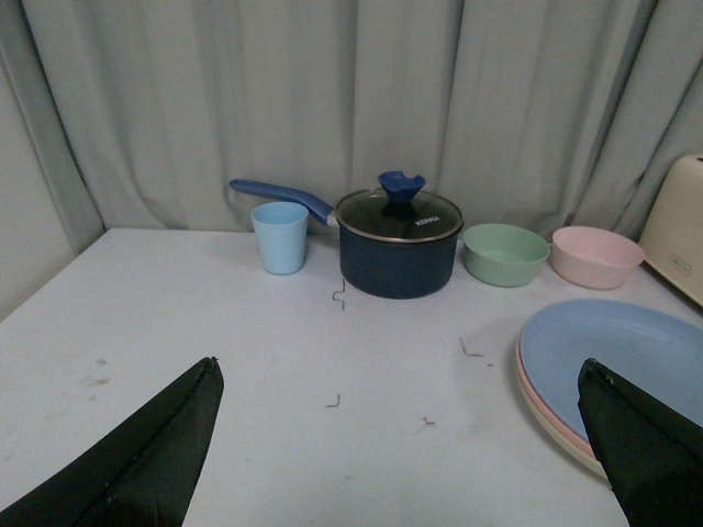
Prompt: What distance is the blue plate at pixel (626, 351) from the camera at?
Response: 472 mm

Prompt: What distance is point (609, 302) from the camera at?
Response: 491 mm

Prompt: What distance is point (324, 258) from the camera at?
Response: 658 mm

Prompt: What distance is point (124, 129) from the camera at?
Response: 613 mm

Prompt: What distance is point (96, 246) from the camera at?
Response: 678 mm

Prompt: What distance is point (135, 65) from the camera at?
Response: 564 mm

Prompt: Okay, point (606, 54) versus point (213, 490): which one's closer to the camera?
Response: Point (213, 490)

Prompt: How long would a straight line from point (135, 65) to the blue plate at pixel (626, 351) be?
Response: 685 mm

